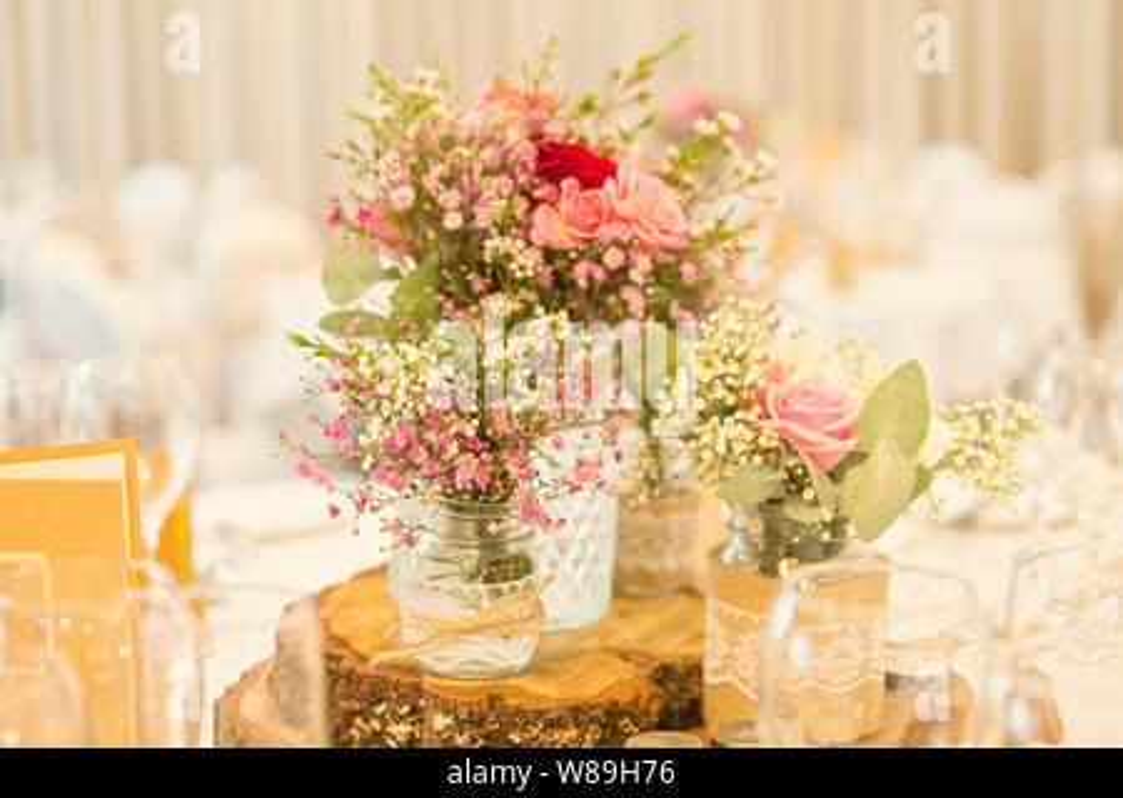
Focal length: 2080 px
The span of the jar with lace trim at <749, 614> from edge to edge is 0.08 m.
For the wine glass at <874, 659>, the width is 0.09 m.
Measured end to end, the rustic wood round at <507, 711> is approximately 0.31 m.
